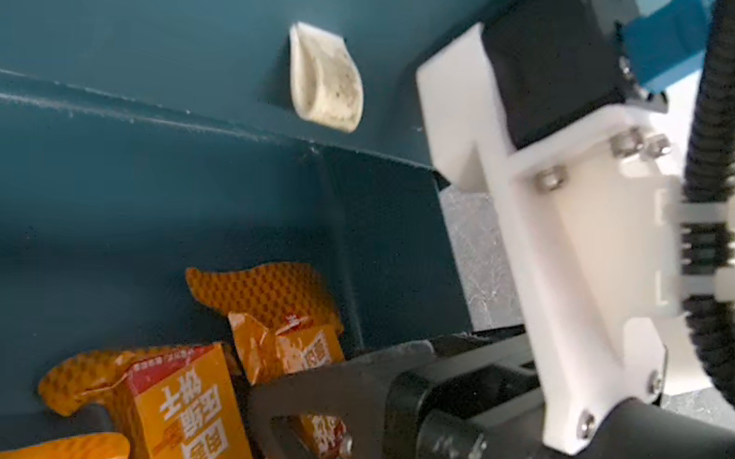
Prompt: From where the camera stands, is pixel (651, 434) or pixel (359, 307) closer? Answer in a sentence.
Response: In this photo, of pixel (651, 434) and pixel (359, 307), the one closer to the camera is pixel (651, 434).

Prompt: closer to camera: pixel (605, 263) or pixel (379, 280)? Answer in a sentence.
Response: Of pixel (605, 263) and pixel (379, 280), the shallower in depth is pixel (605, 263).

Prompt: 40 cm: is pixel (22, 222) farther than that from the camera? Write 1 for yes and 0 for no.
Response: 0

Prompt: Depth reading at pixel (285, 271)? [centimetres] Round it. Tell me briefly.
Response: The camera's distance to pixel (285, 271) comes out to 25 cm.

